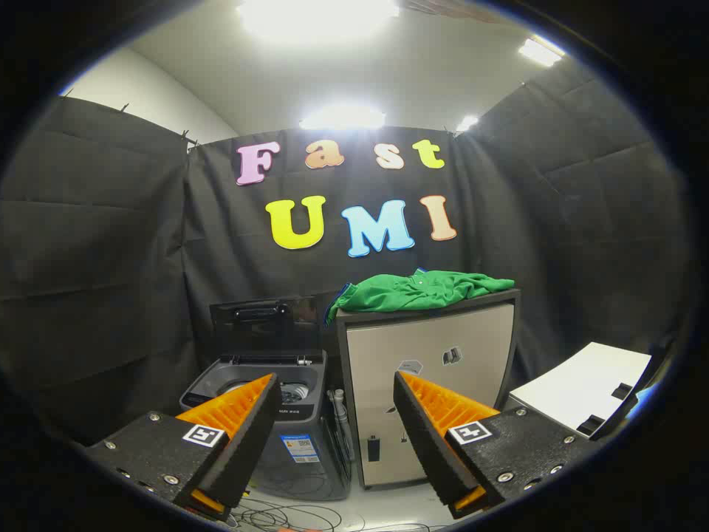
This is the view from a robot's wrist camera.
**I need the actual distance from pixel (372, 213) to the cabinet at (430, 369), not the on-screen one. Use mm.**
1010 millimeters

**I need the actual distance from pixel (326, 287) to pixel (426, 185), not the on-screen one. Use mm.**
864 millimeters

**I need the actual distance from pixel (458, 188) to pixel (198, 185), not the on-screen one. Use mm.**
1477 millimeters

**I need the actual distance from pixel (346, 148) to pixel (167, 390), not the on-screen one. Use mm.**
1734 millimeters

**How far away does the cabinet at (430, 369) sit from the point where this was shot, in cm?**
40.3 centimeters

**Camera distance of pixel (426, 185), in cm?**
128.8 centimeters

